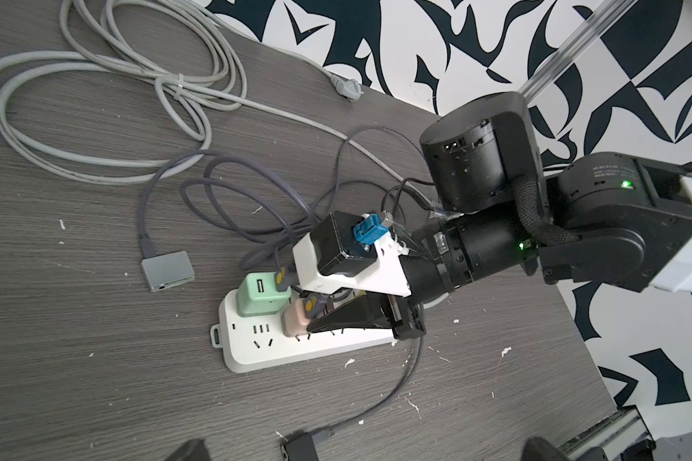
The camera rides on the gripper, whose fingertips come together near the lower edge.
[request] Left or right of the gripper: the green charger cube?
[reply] Left.
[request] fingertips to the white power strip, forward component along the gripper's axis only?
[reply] 19.3 centimeters.
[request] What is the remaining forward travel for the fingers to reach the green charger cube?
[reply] 19.4 centimeters.
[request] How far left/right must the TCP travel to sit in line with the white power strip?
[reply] Left by 10.4 centimeters.
